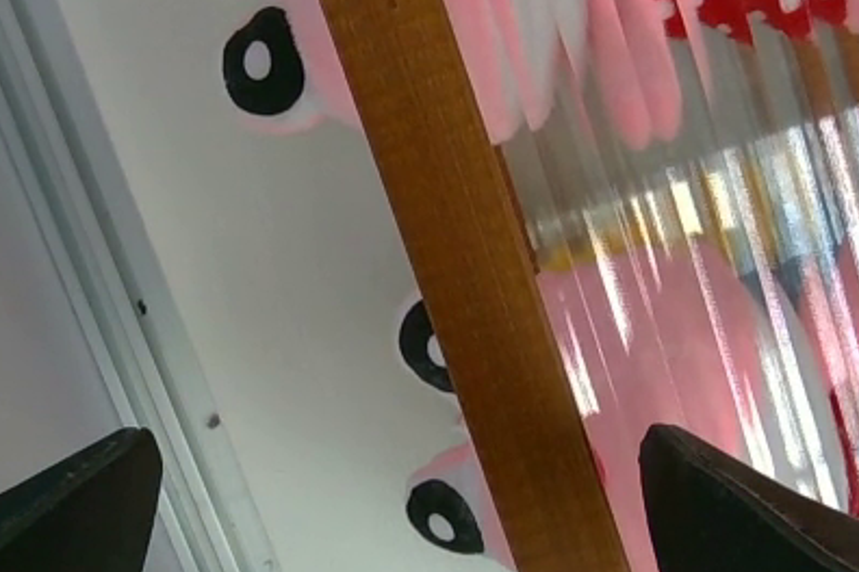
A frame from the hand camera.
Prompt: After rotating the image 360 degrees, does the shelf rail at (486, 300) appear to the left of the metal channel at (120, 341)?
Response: no

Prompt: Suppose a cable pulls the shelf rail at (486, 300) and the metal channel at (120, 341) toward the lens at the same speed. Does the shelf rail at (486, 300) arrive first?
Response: yes

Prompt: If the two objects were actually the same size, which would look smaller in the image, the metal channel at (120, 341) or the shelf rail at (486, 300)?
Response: the metal channel

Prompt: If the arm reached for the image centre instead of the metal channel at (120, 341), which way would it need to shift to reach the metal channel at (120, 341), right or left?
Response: left

